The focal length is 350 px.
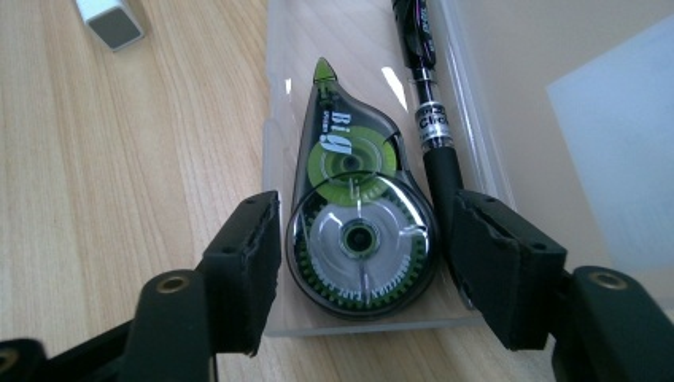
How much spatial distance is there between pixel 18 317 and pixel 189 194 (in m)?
0.076

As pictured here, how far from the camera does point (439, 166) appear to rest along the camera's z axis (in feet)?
0.342

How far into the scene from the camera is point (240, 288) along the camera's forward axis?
6.8 centimetres

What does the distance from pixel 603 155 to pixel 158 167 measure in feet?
0.579

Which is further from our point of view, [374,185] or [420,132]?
[420,132]

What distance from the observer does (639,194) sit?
0.396 feet

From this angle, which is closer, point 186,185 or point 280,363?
point 280,363

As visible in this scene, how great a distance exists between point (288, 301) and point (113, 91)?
0.448ft

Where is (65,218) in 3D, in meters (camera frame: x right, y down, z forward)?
(-0.113, 0.012, 0.143)

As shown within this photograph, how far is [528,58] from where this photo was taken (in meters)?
0.148

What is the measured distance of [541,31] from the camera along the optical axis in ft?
0.501

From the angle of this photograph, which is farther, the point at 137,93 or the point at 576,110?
the point at 137,93

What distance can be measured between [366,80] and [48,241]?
5.83 inches

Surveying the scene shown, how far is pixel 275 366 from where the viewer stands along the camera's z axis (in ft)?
0.369

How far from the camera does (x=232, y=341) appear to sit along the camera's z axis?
0.228 feet

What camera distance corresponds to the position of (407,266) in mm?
89

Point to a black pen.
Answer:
(433, 120)

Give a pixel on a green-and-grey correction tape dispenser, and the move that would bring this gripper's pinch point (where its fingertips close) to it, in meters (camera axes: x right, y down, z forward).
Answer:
[358, 218], offset (-0.003, 0.001, -0.020)

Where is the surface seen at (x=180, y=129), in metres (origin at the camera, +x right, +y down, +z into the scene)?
(-0.070, -0.027, 0.154)
